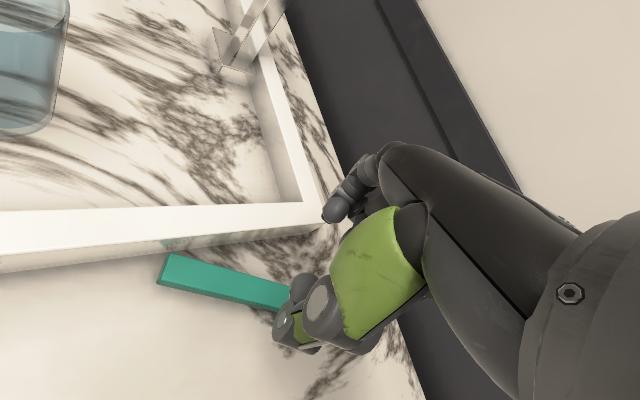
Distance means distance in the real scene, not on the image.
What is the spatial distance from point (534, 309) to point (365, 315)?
0.049 meters

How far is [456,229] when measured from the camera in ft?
0.237

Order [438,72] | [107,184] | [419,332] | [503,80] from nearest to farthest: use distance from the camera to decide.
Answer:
[107,184] → [503,80] → [438,72] → [419,332]

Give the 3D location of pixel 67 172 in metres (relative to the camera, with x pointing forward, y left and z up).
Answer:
(0.212, 0.182, 0.020)

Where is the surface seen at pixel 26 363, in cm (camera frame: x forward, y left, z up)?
(16.2, 16.2, -9.0)

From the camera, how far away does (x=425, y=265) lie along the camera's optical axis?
0.258 feet

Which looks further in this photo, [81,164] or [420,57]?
[420,57]

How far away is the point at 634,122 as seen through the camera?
0.786 ft

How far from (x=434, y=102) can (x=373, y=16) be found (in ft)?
0.563

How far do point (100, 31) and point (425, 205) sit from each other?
1.123 feet

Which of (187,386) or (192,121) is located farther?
(192,121)

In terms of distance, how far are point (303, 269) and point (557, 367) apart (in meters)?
0.272

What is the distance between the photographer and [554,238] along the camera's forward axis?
6.2 centimetres

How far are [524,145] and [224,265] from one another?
311mm

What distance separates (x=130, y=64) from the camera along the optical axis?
28.1 cm

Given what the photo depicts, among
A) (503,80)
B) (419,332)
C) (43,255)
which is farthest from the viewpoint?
(419,332)

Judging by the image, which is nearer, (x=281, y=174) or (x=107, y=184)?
(x=107, y=184)

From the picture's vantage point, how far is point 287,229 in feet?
0.935

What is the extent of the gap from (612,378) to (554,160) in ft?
1.008

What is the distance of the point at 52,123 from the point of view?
0.718ft

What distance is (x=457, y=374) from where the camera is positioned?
345 mm

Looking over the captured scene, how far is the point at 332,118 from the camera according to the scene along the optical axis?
483mm

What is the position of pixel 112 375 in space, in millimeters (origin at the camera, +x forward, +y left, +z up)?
(182, 128, -108)
